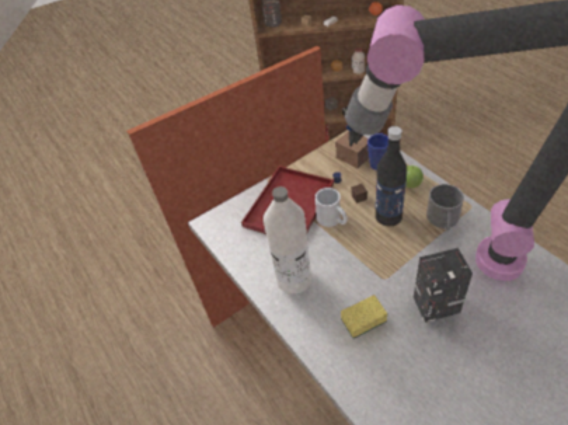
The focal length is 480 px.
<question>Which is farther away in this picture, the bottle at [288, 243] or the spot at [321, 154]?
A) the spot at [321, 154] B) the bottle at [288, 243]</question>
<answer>A</answer>
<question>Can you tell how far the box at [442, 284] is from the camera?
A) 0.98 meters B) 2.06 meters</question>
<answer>A</answer>
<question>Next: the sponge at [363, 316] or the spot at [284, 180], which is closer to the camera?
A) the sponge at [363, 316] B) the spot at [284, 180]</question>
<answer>A</answer>
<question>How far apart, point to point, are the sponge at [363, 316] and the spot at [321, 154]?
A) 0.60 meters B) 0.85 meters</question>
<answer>A</answer>
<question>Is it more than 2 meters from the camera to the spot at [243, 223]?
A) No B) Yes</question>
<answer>A</answer>
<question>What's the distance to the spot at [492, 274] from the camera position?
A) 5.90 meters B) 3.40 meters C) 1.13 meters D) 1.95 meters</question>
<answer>C</answer>
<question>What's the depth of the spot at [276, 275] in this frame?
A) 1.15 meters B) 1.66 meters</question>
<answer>A</answer>
